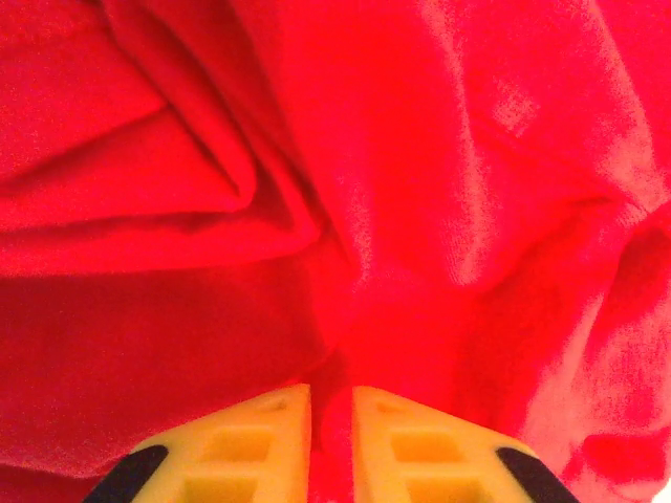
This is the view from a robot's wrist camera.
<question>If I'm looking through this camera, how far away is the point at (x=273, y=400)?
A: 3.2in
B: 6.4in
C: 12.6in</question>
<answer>A</answer>
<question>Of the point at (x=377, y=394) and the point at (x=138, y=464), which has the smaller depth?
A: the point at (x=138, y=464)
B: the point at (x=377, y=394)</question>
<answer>A</answer>
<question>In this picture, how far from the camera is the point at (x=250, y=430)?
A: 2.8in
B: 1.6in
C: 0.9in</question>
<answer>A</answer>
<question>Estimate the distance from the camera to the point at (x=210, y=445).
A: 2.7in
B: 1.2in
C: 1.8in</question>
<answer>A</answer>
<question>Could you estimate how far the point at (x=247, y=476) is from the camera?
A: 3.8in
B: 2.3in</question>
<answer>B</answer>
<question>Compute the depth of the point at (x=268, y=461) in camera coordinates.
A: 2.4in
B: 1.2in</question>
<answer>A</answer>
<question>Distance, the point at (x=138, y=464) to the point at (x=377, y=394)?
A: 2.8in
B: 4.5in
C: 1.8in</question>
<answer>C</answer>
